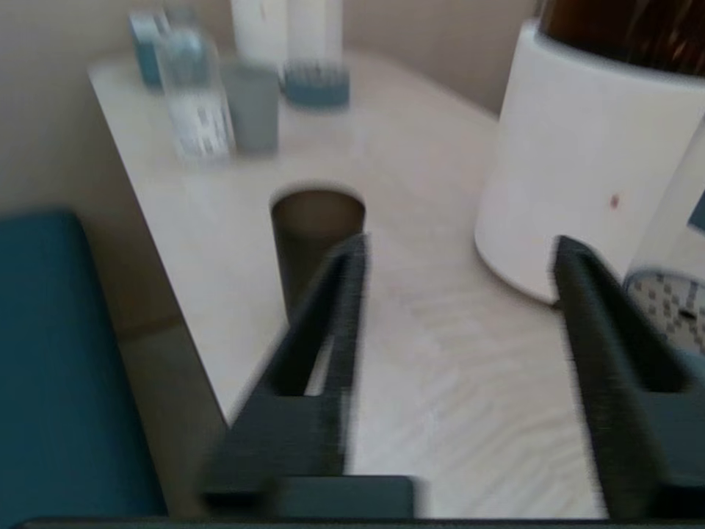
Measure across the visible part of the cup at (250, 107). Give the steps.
Actual span ≈ 12.3 cm
Edges: (250, 65), (250, 153)
Apparent span = 153 - 65 = 88 px
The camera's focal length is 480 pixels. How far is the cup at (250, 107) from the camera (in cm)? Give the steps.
Distance = focal length × actual span / apparent span = 480 × 12.3 / 88 = 67.1 cm
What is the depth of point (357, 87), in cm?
104.3
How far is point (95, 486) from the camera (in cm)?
59.0
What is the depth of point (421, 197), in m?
0.68
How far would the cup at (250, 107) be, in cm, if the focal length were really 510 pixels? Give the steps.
Distance = focal length × actual span / apparent span = 510 × 12.3 / 88 = 71.3 cm
